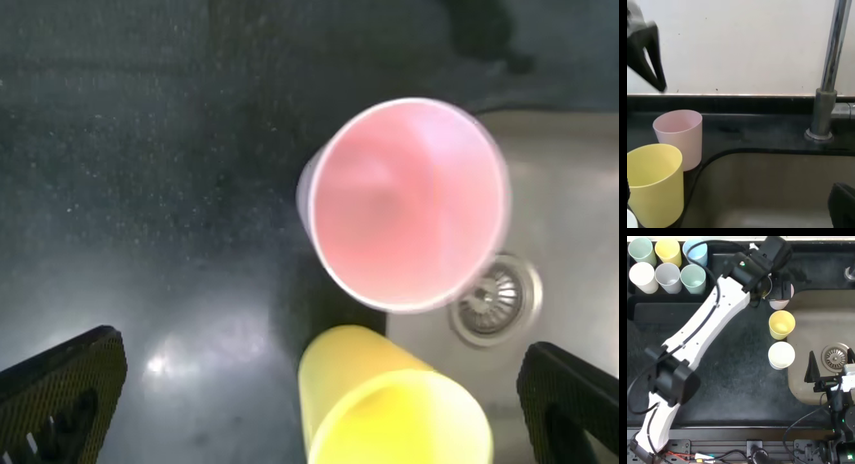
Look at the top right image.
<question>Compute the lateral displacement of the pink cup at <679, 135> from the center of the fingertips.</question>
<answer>From here, 8.5 centimeters to the left.</answer>
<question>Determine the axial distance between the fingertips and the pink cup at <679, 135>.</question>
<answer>I'd say 16.6 centimeters.</answer>
